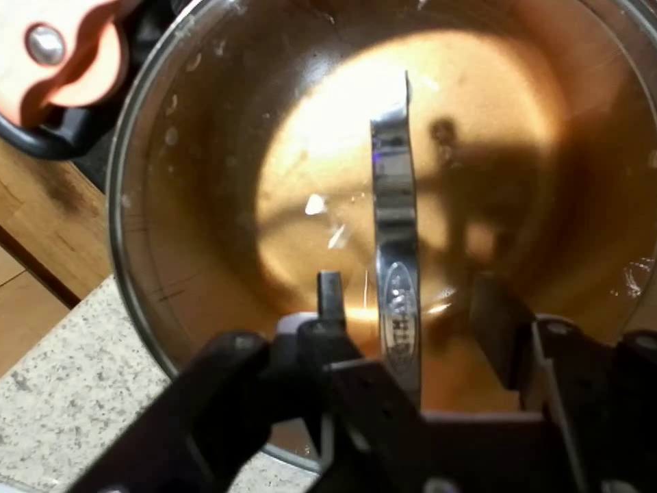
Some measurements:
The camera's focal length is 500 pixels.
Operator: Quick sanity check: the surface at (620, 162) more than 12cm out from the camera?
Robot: yep
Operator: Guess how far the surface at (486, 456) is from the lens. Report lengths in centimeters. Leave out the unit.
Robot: 8.7
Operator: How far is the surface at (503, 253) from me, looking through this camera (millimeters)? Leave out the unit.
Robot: 306
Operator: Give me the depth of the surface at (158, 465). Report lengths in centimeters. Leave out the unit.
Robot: 8.1
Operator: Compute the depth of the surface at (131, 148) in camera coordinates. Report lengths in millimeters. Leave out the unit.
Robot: 182
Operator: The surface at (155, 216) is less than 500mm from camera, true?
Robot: yep
